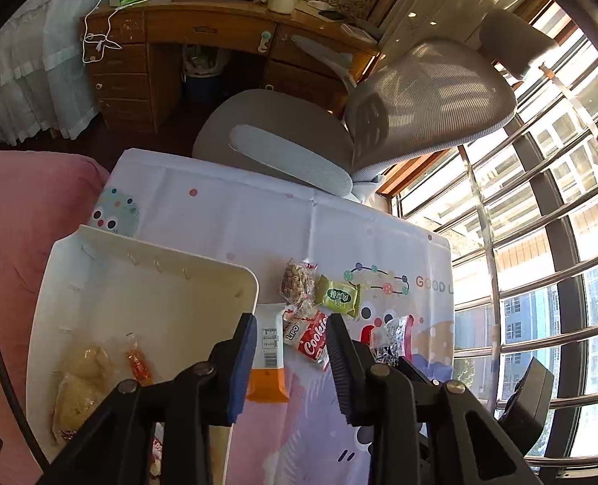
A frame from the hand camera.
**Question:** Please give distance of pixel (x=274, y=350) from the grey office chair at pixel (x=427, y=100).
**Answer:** Roughly 56.9 cm in a straight line.

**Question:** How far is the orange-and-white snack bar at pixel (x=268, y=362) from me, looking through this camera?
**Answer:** Looks like 27.8 cm.

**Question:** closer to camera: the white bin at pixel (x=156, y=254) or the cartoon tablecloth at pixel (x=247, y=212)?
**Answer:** the white bin

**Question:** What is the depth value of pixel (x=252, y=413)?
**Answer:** 26.8 cm from the camera.

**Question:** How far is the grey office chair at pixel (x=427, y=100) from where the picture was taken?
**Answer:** About 45.1 cm from the camera.

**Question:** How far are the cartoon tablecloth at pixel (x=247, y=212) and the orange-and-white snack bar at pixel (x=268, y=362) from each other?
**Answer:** 21.0 cm

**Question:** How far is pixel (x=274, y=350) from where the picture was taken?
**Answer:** About 28.5 cm.

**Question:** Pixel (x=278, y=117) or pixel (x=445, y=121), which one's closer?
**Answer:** Pixel (x=445, y=121) is the nearer one.

